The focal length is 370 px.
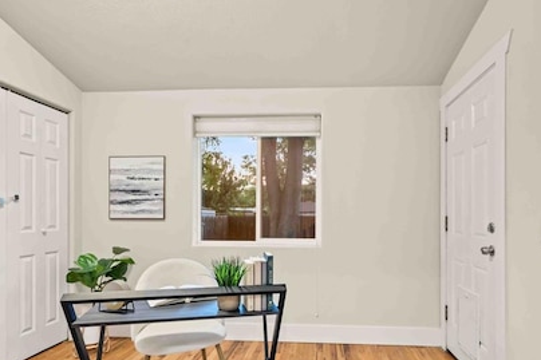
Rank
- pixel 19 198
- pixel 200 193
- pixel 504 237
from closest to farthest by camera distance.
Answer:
pixel 504 237
pixel 19 198
pixel 200 193

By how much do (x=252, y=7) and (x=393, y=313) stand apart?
8.84 ft

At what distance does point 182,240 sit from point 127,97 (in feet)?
4.76

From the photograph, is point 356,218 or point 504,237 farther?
point 356,218

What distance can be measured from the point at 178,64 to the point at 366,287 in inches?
99.1

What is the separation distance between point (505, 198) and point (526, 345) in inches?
31.7

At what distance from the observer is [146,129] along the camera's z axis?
3.63 m

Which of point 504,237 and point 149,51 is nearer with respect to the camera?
point 504,237

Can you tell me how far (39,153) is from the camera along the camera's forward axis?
3219 mm

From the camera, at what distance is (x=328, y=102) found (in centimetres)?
338

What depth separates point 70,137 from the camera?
141 inches

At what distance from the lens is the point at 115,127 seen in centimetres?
367

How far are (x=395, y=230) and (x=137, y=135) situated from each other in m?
2.56

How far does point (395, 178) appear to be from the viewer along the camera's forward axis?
3.21 metres

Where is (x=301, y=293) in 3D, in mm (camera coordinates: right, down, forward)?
(296, 1043, 3267)

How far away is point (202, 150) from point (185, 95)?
53 centimetres

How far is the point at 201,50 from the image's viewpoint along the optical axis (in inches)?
121

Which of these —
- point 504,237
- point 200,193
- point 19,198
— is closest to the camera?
point 504,237

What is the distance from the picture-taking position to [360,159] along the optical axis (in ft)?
10.8

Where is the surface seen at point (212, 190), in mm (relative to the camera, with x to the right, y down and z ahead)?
(-553, 116, 3653)

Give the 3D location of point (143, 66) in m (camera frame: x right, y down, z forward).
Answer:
(-1.06, -0.95, 3.31)

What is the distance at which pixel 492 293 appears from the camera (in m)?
2.13
